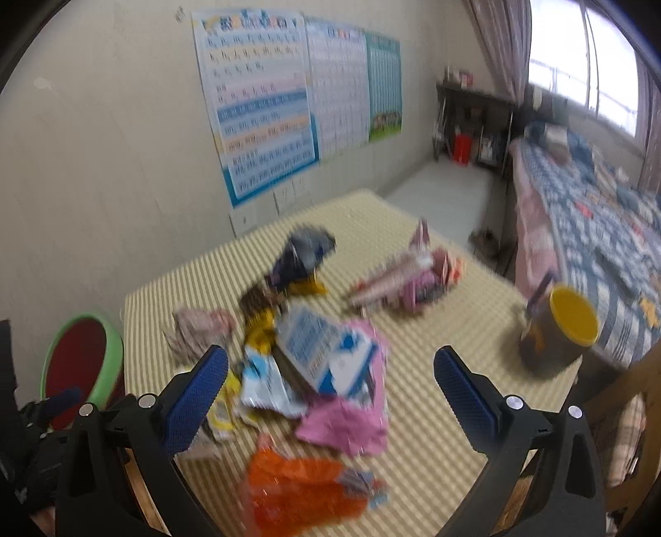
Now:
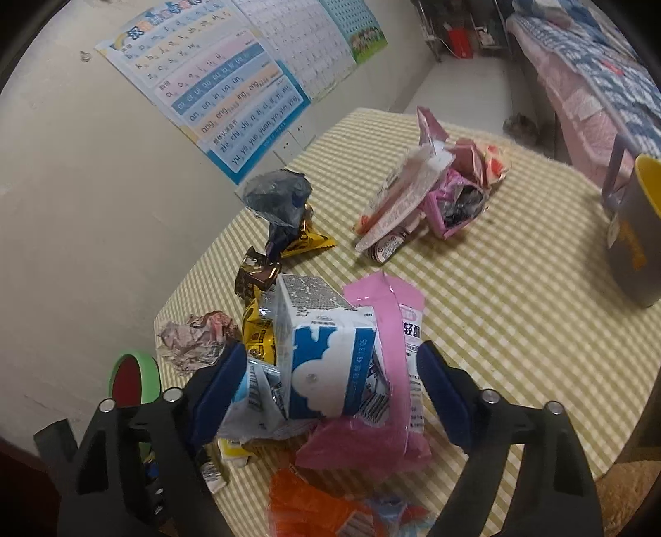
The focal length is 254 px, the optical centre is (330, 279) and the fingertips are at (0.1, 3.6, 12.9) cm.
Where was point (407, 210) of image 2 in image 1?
[393, 286]
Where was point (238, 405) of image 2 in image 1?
[256, 381]
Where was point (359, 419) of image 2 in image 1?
[353, 403]
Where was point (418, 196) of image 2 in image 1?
[403, 279]
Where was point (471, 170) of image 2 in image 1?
[441, 271]
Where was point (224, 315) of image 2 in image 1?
[230, 316]
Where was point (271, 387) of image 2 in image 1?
[280, 375]
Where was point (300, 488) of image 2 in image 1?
[285, 460]
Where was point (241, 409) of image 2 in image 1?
[259, 384]
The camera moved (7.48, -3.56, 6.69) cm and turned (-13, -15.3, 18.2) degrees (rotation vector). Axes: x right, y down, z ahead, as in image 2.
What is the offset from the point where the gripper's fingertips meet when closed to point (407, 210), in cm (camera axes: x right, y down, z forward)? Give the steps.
In image 1: (393, 286)
Lens distortion: small
Corrected for the turn = (393, 286) rotated by (13, 15.3, -18.2) degrees = (463, 191)
Shift in x = 463 - 407 = 56 px
Pixels from centre = 463 - 330 = 133 px
Depth = (focal length × move right - pixels from centre × move ahead) / shift = (254 × 7.48 - 133 × 6.69) / 56 = (1899.92 - 889.77) / 56 = 1010.15 / 56 = 18.0 cm
Right of the camera ≈ 5.7 cm
Down from the camera ≈ -5.2 cm
From the fingertips = (right, down, depth) - fingertips = (5.7, -5.2, 18.0) - (0.1, 3.6, 12.9) = (5.6, -8.8, 5.1) cm
Would the fingertips close on that exact spot? no
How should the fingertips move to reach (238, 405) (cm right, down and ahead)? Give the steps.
In image 1: (256, 381)
Lens distortion: too large to triangulate
Depth by eye ≈ 13.5 cm
Right of the camera ≈ -5.7 cm
Down from the camera ≈ 7.7 cm
From the fingertips = (right, down, depth) - fingertips = (-5.7, 7.7, 13.5) - (0.1, 3.6, 12.9) = (-5.8, 4.1, 0.6) cm
Would the fingertips close on that exact spot? no
